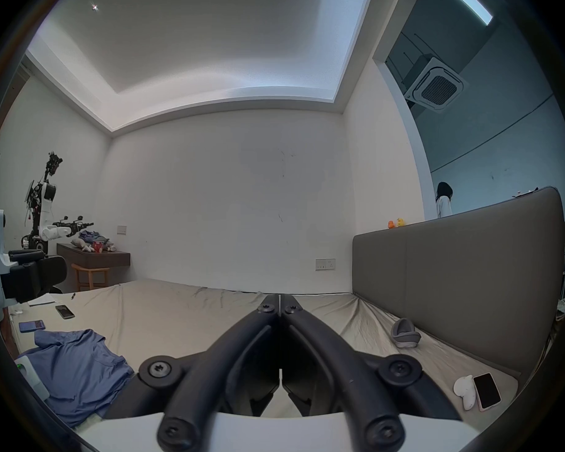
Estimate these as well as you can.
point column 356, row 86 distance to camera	1187 mm.
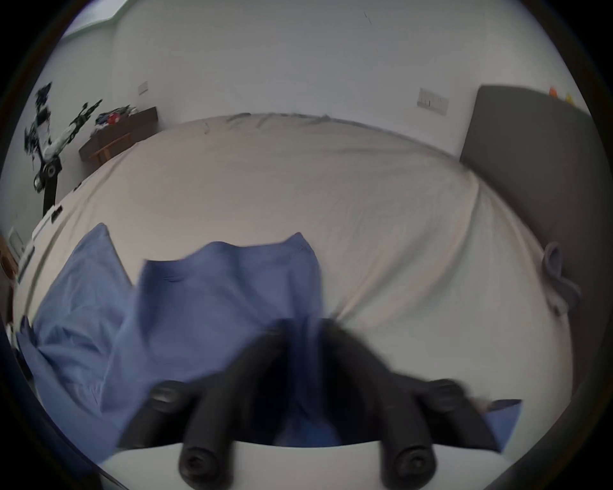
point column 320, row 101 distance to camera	773 mm.
